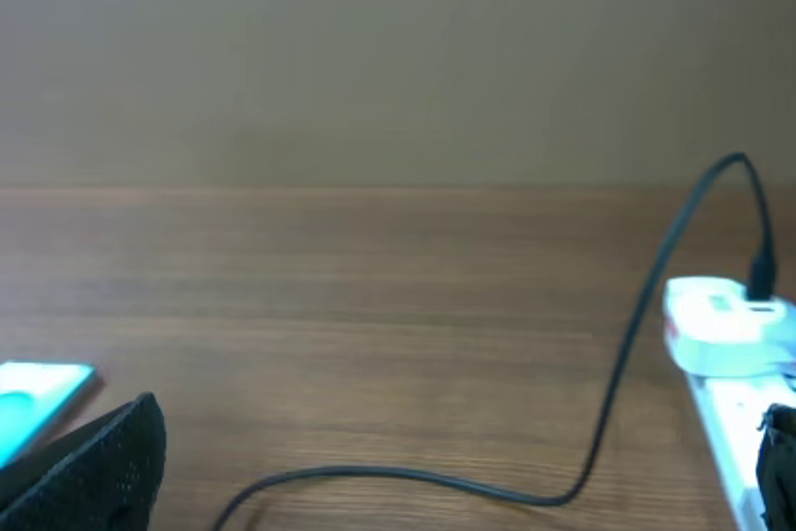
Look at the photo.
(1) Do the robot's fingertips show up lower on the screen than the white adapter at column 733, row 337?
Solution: yes
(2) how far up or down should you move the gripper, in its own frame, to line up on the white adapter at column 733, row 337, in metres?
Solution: 0.126 down
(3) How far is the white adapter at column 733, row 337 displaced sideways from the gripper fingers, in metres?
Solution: 0.142 right
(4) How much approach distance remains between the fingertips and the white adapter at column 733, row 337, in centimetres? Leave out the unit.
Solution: 19.8
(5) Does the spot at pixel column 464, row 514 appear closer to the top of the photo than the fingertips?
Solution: no
